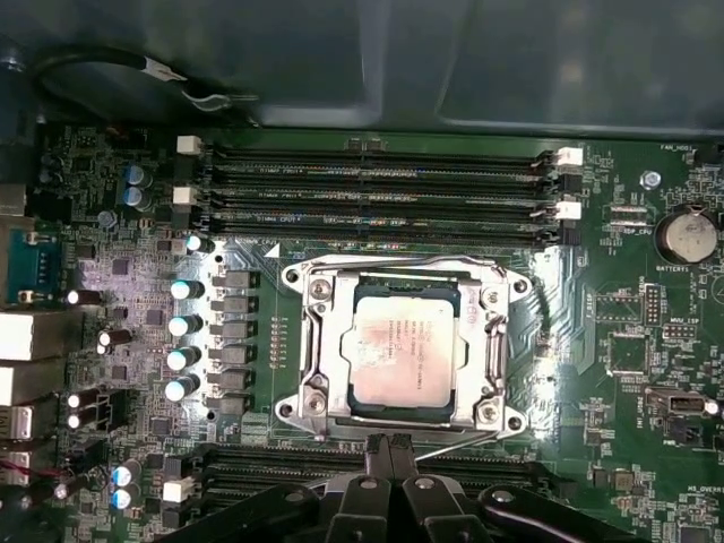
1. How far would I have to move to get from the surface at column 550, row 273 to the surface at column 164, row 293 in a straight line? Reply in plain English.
The distance is about 163 millimeters.
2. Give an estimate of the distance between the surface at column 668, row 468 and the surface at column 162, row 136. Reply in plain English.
The distance is about 255 millimeters.
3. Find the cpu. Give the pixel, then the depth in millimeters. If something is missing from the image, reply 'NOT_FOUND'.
column 404, row 345, 179 millimeters
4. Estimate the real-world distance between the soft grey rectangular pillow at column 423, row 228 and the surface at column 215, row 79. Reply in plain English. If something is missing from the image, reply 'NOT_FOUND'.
NOT_FOUND
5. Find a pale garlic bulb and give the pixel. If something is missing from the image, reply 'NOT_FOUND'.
NOT_FOUND
